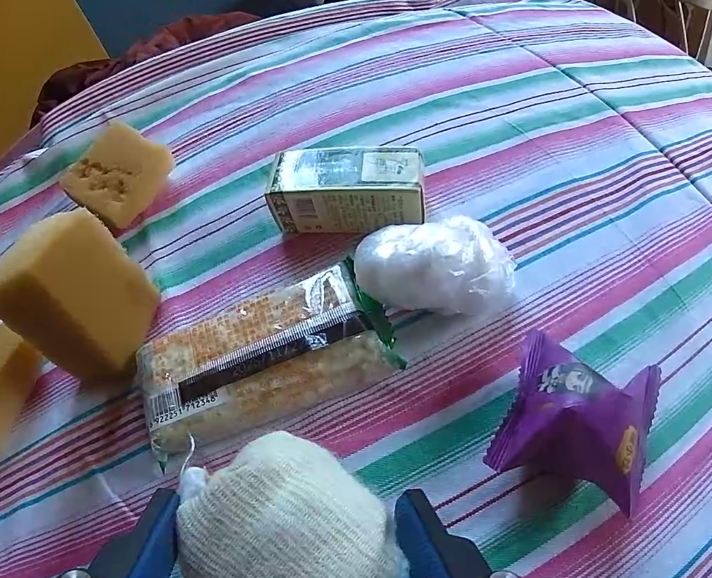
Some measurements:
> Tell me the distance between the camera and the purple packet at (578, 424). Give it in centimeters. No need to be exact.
12 centimeters.
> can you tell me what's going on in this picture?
a gripper is over a table with a striped cloth, with some yellow sponge-like blocks, a small box, a wad of clear plastic and a couple of wrapped packets lying around.
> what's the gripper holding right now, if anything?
it's got a cream-colored knitted fabric bundle between its jaws.
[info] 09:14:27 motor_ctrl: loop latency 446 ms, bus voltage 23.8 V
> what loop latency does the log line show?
446 ms
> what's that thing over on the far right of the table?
it's a shiny purple wrapped packet with a little face printed on it.
